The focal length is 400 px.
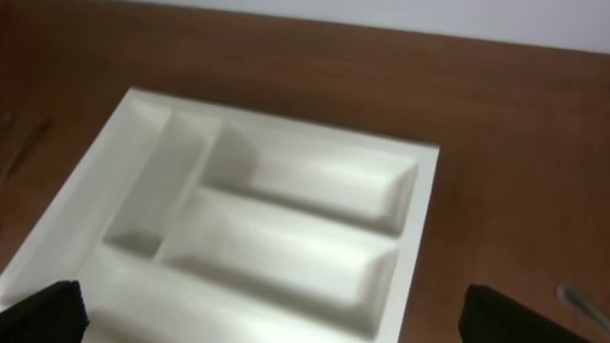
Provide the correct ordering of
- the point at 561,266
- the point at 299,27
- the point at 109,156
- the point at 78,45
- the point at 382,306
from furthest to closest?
the point at 78,45
the point at 299,27
the point at 109,156
the point at 561,266
the point at 382,306

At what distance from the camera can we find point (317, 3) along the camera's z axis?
0.626 metres

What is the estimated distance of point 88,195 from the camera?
19.94 inches

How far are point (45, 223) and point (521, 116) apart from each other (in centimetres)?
60.9

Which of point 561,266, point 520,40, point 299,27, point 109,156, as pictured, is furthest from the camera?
point 299,27

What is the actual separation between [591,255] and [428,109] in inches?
9.32

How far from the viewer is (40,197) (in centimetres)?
54.5

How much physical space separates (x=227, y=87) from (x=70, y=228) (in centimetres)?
30.0

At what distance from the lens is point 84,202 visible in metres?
0.502

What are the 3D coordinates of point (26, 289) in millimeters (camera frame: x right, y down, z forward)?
(-331, 141, 444)

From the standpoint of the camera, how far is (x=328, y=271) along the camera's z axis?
0.446 meters

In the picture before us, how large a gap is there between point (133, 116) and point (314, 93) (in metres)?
0.266

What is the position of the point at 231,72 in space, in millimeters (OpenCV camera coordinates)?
(-119, -158, 621)

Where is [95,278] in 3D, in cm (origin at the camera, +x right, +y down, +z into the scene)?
(-25.4, 13.1, 46.2)

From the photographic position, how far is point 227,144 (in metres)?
0.513

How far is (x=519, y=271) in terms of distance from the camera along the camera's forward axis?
423 millimetres

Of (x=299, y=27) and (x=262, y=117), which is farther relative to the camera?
(x=299, y=27)

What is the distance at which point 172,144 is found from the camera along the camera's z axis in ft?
1.743

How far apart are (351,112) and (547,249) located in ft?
0.896

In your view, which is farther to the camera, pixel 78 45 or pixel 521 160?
pixel 78 45

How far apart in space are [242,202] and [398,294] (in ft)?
0.636

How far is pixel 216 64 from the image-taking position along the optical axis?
636mm

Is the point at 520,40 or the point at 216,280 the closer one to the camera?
the point at 216,280
